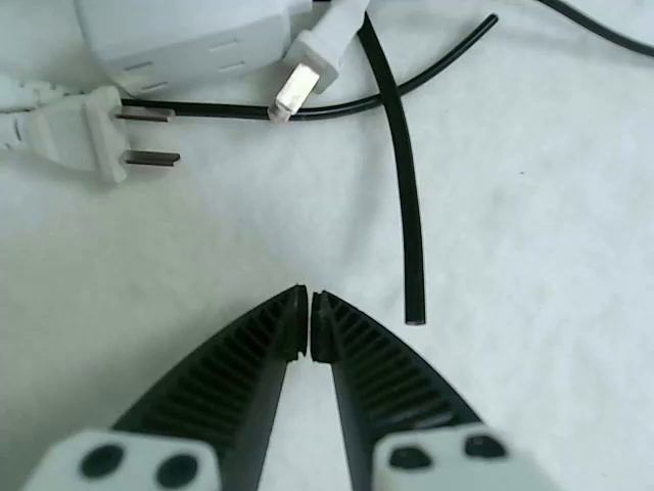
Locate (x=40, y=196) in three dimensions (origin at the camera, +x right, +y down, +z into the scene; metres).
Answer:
(-0.082, -0.013, 0.127)

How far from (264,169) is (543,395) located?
0.108 metres

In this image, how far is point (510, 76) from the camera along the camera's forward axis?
146mm

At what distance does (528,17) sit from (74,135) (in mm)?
140

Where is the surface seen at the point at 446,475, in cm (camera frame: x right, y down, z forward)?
(1.6, 3.5, 7.1)

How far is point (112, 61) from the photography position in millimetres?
108

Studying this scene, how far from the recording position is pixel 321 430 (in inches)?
5.18

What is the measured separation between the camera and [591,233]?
0.478ft

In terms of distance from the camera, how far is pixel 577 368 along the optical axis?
0.466ft

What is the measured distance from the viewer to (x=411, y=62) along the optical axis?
14.3 cm

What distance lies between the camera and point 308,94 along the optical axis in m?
0.128

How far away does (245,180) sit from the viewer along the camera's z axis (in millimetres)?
134

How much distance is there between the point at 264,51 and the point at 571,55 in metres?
0.099

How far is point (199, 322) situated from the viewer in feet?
0.425

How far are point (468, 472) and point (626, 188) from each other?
0.118 m

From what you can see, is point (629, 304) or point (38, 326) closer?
point (38, 326)

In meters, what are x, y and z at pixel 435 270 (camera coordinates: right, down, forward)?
(0.029, 0.007, 0.139)

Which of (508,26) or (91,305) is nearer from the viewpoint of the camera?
(91,305)

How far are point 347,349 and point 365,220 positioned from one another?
4.4 centimetres

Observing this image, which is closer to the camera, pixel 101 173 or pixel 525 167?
pixel 101 173

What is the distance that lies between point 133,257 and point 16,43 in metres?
0.069
